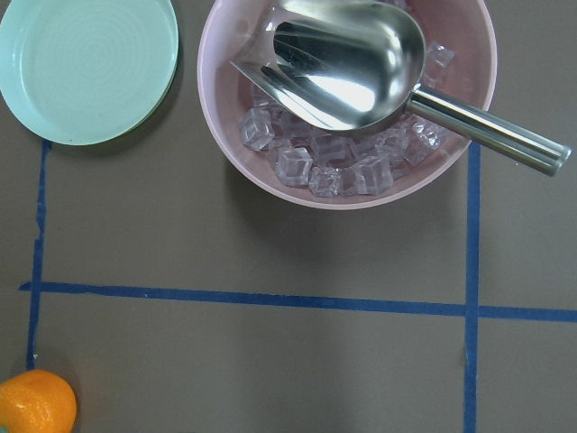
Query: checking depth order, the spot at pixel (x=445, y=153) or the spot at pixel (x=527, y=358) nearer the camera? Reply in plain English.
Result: In this photo, of the spot at pixel (x=445, y=153) and the spot at pixel (x=527, y=358), the one closer to the camera is the spot at pixel (x=445, y=153).
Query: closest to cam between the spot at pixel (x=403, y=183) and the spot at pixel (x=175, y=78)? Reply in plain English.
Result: In the depth comparison of the spot at pixel (x=403, y=183) and the spot at pixel (x=175, y=78), the closer one is the spot at pixel (x=403, y=183).
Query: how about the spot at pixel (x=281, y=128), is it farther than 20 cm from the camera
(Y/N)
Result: Y
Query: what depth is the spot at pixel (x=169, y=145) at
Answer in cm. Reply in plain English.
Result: The distance from the camera to the spot at pixel (x=169, y=145) is 39.5 cm.
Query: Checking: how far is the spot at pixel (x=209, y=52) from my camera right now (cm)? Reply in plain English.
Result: The spot at pixel (x=209, y=52) has a depth from the camera of 30.4 cm.
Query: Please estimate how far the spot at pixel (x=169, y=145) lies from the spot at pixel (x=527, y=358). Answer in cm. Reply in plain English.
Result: The segment joining the spot at pixel (x=169, y=145) and the spot at pixel (x=527, y=358) has a length of 36.5 cm.
